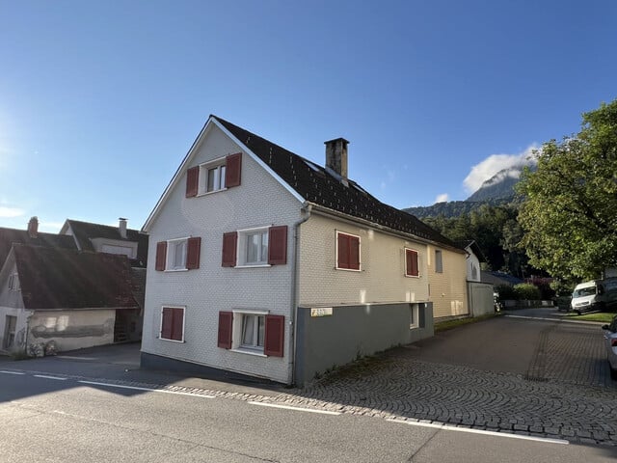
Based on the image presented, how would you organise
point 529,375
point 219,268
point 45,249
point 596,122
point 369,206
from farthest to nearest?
point 45,249
point 596,122
point 369,206
point 219,268
point 529,375

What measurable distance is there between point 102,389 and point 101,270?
2122cm

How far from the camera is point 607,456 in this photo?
18.0ft

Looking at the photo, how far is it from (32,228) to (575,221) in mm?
42572

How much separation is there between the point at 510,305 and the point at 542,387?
128ft

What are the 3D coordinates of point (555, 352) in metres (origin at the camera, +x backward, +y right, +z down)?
(-13.70, 8.77, 4.29)

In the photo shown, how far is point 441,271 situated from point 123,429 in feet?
67.3

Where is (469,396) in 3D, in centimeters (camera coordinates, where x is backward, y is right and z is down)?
(-888, 369, 380)

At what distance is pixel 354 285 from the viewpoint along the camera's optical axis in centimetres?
1353

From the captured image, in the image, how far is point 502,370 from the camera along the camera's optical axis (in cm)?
1147

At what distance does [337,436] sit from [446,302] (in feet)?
64.9

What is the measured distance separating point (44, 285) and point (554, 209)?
32707 millimetres

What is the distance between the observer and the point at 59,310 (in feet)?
79.6

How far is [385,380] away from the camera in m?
10.7

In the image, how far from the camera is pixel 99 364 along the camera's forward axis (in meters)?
17.9

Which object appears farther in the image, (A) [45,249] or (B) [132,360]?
(A) [45,249]

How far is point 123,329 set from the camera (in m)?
28.4

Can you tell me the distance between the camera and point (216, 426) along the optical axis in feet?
23.3

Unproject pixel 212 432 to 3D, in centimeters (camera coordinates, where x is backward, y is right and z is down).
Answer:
(-674, -167, 351)

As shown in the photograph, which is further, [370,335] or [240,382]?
[370,335]

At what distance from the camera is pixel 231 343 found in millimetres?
12477

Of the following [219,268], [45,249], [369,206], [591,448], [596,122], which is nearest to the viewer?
[591,448]

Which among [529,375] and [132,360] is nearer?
[529,375]
